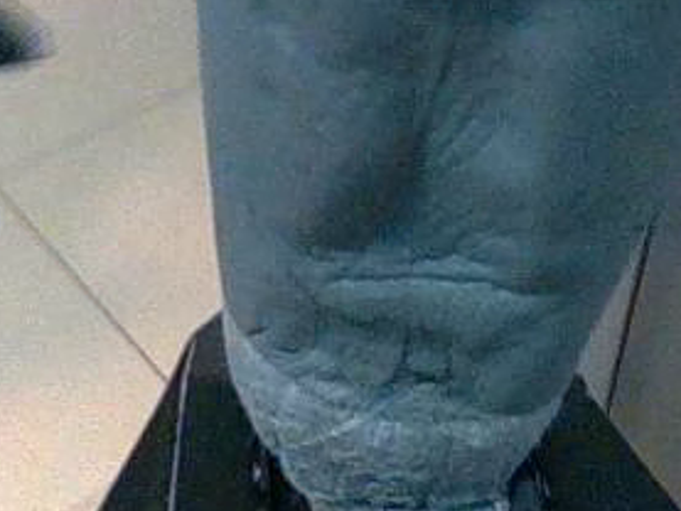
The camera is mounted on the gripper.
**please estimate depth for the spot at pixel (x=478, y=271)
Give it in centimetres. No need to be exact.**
It's about 6 cm away.

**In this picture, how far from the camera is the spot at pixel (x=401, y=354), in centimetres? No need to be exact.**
Roughly 7 cm.

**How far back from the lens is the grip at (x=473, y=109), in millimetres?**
Approximately 58 mm.

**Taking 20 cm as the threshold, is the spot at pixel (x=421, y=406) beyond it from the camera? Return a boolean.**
False

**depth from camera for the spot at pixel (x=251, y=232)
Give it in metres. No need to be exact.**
Around 0.06 m.

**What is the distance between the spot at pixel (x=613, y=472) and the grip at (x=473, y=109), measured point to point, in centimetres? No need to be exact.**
Approximately 4 cm.

